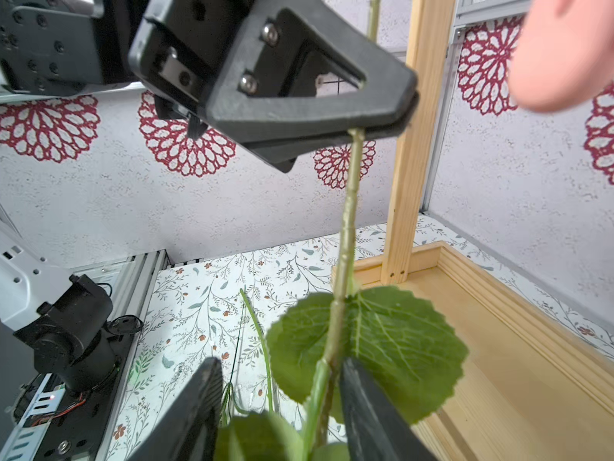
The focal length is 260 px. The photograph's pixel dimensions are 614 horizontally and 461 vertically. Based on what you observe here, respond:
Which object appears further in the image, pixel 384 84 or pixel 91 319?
pixel 91 319

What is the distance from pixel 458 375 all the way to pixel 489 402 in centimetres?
33.9

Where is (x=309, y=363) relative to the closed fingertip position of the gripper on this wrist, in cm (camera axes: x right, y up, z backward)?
(1.0, 0.1, -0.5)

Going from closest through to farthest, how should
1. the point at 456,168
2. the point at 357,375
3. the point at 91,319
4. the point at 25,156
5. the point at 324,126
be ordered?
1. the point at 357,375
2. the point at 324,126
3. the point at 91,319
4. the point at 25,156
5. the point at 456,168

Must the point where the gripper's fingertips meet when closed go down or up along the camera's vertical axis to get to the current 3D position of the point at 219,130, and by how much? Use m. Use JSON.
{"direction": "up", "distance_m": 0.094}

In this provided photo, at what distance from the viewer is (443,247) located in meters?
0.53

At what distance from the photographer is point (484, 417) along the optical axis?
1.093ft

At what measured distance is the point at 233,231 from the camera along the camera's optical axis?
2.215 ft

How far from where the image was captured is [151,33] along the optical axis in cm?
9.7

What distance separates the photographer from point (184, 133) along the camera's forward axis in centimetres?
53.4

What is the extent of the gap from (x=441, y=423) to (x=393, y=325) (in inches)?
10.33

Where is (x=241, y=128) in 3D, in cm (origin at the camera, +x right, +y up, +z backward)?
(-3.0, 4.4, -11.5)

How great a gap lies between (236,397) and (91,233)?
51.4 cm

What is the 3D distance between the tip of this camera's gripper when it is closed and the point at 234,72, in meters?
0.12

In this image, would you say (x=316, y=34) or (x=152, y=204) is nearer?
(x=316, y=34)

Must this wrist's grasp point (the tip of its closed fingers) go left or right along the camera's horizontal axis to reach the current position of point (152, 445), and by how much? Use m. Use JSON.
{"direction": "left", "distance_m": 0.025}

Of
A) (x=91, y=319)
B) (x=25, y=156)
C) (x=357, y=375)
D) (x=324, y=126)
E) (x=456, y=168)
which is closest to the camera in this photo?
(x=357, y=375)

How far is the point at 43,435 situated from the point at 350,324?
457 millimetres

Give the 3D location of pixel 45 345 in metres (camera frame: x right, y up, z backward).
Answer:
(-0.304, -0.125, -0.269)

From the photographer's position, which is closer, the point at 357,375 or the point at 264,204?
the point at 357,375

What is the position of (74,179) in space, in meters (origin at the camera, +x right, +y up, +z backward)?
(-0.503, 0.103, -0.502)

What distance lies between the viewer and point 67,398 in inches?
12.89

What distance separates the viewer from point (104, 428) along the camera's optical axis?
30.8cm

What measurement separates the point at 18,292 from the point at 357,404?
36.8cm

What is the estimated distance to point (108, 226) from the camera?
56.8 centimetres

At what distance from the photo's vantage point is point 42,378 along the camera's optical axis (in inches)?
14.24

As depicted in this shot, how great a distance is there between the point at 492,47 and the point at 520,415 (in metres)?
0.60
